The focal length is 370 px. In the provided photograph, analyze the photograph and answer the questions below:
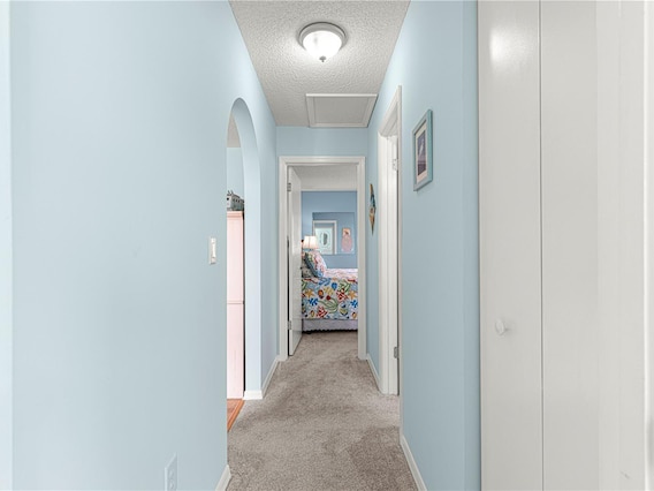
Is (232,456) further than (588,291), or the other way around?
(232,456)

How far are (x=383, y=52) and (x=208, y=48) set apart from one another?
4.00ft

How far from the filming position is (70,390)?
76 cm

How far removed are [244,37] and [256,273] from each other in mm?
1591

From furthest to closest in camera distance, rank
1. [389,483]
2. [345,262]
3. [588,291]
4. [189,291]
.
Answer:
[345,262], [389,483], [189,291], [588,291]

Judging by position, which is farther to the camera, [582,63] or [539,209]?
[539,209]

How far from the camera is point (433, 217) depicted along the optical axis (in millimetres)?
1543

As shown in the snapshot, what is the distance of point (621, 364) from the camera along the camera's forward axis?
48cm

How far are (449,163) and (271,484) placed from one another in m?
1.67

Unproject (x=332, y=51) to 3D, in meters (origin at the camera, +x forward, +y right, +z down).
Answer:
(2.18, 0.03, -1.13)

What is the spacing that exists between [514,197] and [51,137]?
3.52 feet

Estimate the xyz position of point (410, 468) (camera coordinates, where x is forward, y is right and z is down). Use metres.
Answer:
(1.87, 0.42, 1.12)

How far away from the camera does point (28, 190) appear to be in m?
0.65

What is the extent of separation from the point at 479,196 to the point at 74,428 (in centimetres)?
124

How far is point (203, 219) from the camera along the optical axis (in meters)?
1.54

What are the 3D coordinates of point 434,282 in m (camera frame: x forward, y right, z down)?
(1.53, 0.44, 0.15)

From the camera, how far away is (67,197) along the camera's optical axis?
75cm

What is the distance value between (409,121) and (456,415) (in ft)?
4.62

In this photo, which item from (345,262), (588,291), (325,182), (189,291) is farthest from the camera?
(345,262)

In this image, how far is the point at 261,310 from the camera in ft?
9.59

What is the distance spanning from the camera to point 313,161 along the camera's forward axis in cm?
375

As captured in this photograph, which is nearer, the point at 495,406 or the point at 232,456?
the point at 495,406

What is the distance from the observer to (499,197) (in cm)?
109
